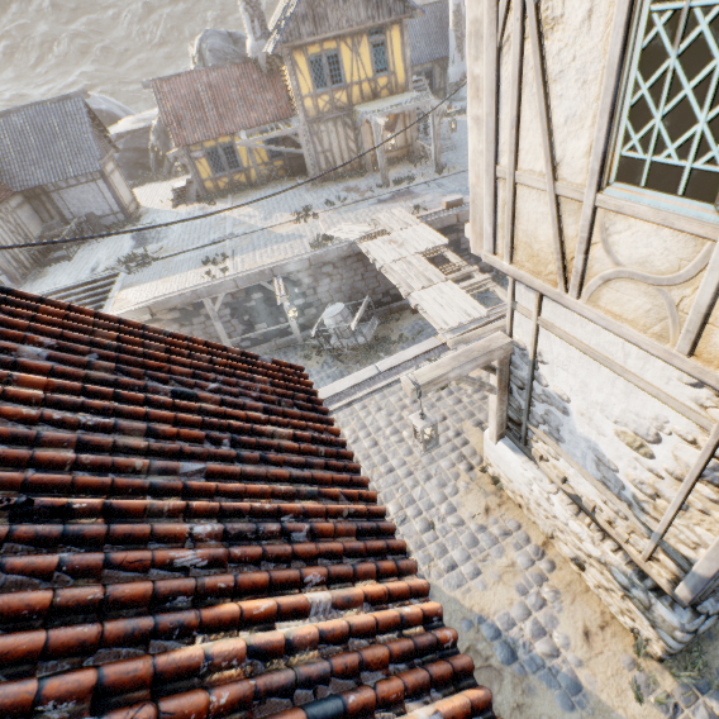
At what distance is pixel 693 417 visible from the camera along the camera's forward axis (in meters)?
3.26

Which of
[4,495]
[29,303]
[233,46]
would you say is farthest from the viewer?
[233,46]

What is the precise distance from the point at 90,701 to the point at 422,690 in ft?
5.73

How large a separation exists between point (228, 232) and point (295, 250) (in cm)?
495

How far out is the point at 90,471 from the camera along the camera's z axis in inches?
102

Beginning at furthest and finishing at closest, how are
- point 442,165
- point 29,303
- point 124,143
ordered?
point 124,143, point 442,165, point 29,303

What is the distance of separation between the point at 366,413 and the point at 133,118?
4228cm

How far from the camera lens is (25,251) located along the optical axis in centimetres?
1961

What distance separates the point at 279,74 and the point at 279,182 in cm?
550

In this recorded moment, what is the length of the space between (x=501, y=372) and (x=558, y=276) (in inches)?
76.8

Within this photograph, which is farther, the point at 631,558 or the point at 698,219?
the point at 631,558

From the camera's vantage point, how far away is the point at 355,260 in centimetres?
1599

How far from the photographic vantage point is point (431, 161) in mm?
20510

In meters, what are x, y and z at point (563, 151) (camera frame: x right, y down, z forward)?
(1.62, -1.65, 3.20)

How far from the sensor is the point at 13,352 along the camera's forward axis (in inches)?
122

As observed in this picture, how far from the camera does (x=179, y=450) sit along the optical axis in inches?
121

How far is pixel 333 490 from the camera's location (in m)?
3.55

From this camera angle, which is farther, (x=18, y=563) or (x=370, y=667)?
(x=370, y=667)

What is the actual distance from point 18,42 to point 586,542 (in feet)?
330

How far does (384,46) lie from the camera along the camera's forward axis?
63.2 feet

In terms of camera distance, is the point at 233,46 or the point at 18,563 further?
the point at 233,46

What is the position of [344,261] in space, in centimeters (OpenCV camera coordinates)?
(-55, -382, 1593)

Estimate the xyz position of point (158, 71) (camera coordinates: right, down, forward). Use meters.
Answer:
(-29.49, -42.38, 61.08)
